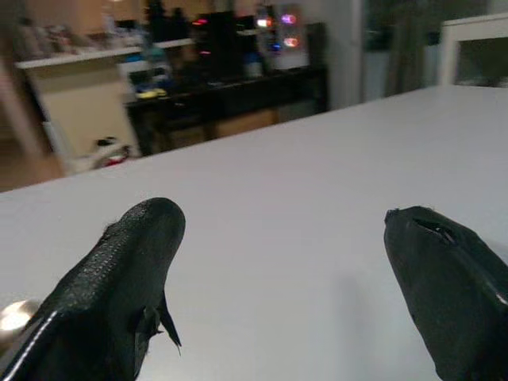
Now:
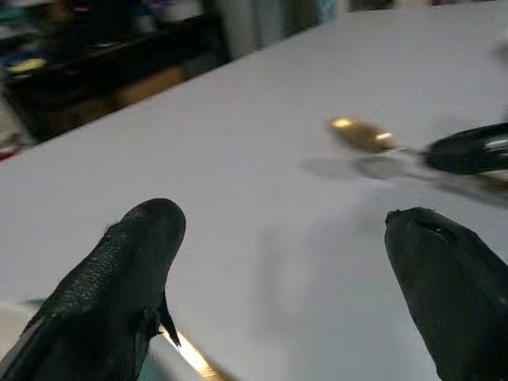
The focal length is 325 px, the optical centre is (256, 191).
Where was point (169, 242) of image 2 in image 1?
on the gripper
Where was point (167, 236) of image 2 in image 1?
on the gripper
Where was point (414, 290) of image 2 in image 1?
on the gripper
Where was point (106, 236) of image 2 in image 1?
on the gripper
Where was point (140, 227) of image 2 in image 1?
on the gripper
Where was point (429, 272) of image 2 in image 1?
on the gripper
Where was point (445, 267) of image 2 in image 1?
on the gripper
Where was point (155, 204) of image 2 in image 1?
on the gripper
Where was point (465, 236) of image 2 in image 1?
on the gripper
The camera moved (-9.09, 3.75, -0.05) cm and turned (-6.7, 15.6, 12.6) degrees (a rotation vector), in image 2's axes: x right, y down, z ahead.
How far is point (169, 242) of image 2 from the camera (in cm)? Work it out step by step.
In image 1: it moves with the camera, so can't triangulate
Estimated depth ≈ 8.9 cm
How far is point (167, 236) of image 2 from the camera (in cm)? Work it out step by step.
In image 1: it moves with the camera, so can't triangulate
Estimated depth ≈ 8.8 cm
